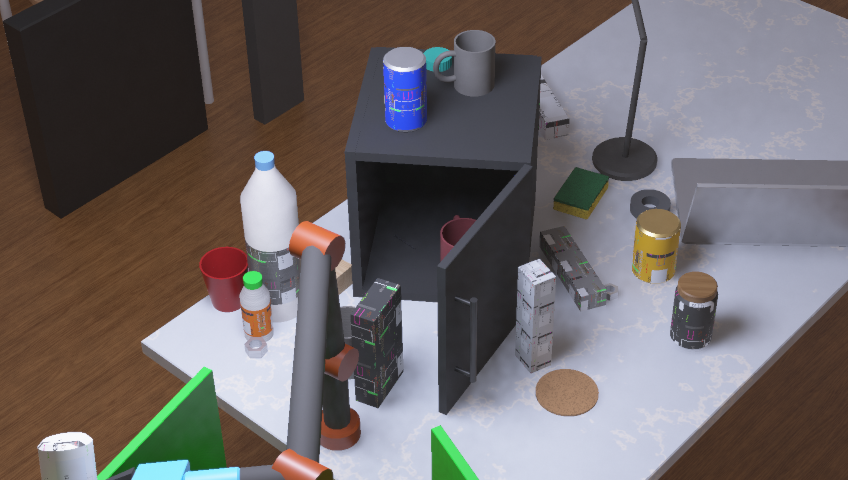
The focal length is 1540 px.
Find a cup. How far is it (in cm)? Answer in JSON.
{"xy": [224, 276], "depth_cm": 258.6}
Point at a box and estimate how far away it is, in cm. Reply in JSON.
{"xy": [573, 268], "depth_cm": 258.2}
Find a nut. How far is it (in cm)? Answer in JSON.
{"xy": [256, 351], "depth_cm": 246.9}
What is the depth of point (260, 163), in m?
2.363
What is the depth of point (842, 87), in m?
3.026
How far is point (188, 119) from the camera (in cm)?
395.8
